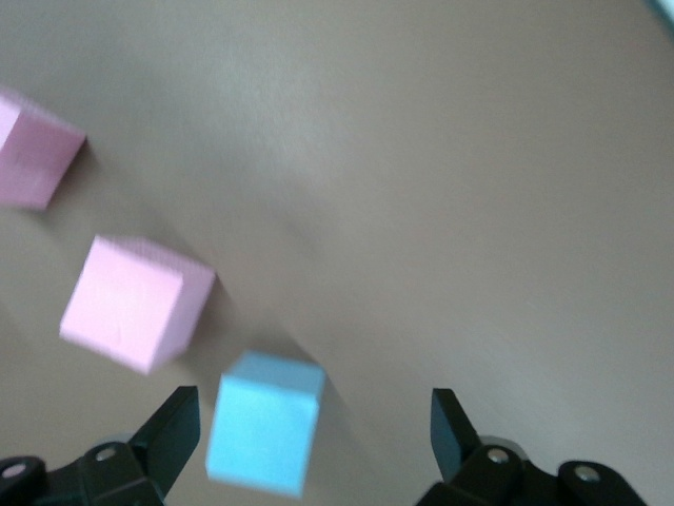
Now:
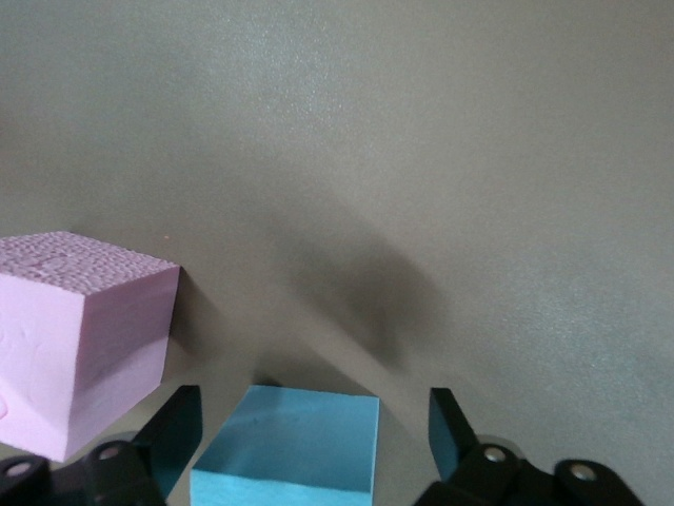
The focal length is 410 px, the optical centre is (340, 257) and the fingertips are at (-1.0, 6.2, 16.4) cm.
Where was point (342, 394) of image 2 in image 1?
[300, 361]
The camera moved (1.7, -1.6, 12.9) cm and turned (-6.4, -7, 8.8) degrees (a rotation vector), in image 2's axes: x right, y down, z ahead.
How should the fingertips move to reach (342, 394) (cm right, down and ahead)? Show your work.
Same point in image 1: (300, 361)
Lens distortion: small
Corrected for the turn = (300, 361) rotated by (6.4, 7, -8.8) degrees = (363, 314)
Parallax in y = 314 - 394 = -80 px
Pixels from centre = 314 - 257 = 57 px
Depth = (focal length * move down - pixels from centre * move ahead) / parallax = (410 * (-1.6) - 57 * 12.9) / (-80) = (-656 - 735.3) / (-80) = -1391.3 / (-80) = 17.4 cm
Right of the camera = (x - centre x) * depth / focal length = (342 - 340) * 17.4 / 410 = 0.1 cm
Down from the camera = (y - centre y) * depth / focal length = (394 - 257) * 17.4 / 410 = 5.8 cm
From the fingertips = (right, down, depth) - fingertips = (0.1, 5.8, 17.4) - (-1.0, 6.2, 16.4) = (1.1, -0.4, 1.0) cm
Between the fingers? maybe
